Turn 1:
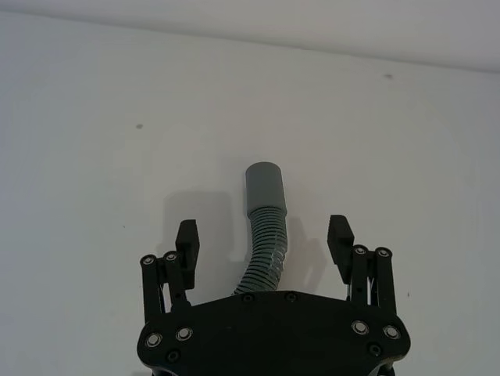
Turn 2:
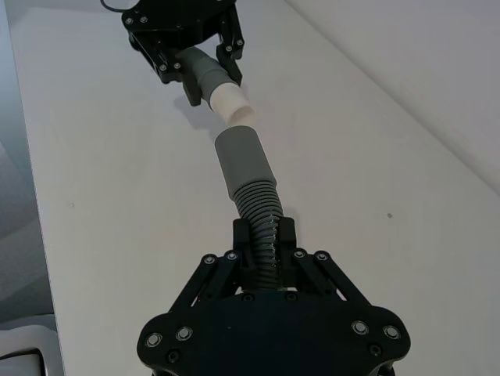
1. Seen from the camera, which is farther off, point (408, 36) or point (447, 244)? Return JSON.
{"answer": "point (408, 36)"}
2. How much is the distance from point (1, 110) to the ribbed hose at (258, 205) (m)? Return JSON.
{"answer_m": 1.03}
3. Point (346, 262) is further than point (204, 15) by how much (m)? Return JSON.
{"answer_m": 0.06}
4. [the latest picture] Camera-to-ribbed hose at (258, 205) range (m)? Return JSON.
{"answer_m": 0.17}
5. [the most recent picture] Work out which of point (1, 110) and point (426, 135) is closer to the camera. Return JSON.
{"answer": "point (426, 135)"}
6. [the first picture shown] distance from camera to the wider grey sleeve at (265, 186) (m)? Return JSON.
{"answer_m": 0.21}
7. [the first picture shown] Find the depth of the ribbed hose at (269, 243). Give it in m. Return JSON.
{"answer_m": 0.19}
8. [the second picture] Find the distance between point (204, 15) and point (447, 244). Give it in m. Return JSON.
{"answer_m": 0.31}
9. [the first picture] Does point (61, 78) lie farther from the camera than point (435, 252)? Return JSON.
{"answer": true}
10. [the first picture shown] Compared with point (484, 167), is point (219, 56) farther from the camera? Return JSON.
{"answer": true}
